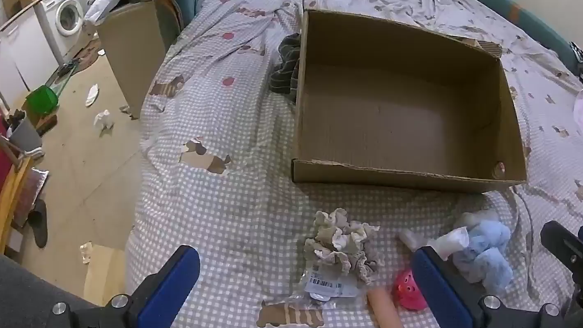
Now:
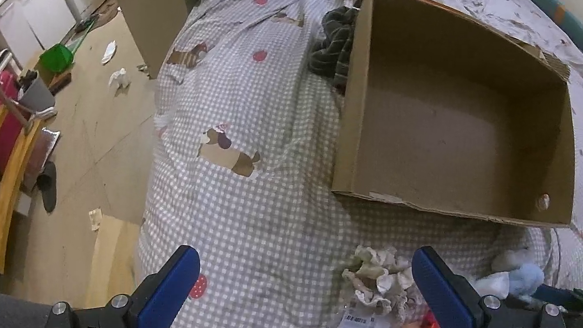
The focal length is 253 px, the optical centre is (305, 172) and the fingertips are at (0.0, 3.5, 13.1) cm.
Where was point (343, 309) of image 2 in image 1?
[308, 272]
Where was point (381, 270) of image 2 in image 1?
[335, 229]
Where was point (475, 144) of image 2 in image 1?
[424, 131]
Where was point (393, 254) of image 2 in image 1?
[343, 215]
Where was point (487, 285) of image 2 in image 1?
[444, 240]
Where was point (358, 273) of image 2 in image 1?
[317, 238]
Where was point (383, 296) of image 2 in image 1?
[339, 251]
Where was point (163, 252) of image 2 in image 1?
[150, 241]
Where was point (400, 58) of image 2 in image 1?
[344, 67]
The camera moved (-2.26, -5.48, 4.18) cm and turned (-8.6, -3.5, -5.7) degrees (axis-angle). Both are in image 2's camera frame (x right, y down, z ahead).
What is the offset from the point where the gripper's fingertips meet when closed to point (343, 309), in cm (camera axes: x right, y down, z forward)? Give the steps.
Same point in image 1: (308, 272)
Lens distortion: too large to triangulate
Depth by eye ≈ 18.8 cm
Right of the camera ≈ 3.2 cm
Down from the camera ≈ 11.4 cm
From the fingertips = (right, down, depth) − fingertips = (3.2, 11.4, 18.8) − (0.0, 3.5, 13.1) = (3.2, 7.9, 5.7) cm
Between the fingers? no
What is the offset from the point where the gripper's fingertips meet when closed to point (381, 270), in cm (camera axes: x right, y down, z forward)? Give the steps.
Same point in image 1: (335, 229)
Lens distortion: too large to triangulate
Depth by eye ≈ 17.7 cm
Right of the camera ≈ 5.8 cm
Down from the camera ≈ 7.5 cm
From the fingertips = (right, down, depth) − fingertips = (5.8, 7.5, 17.7) − (0.0, 3.5, 13.1) = (5.8, 4.0, 4.6) cm
Between the fingers? no
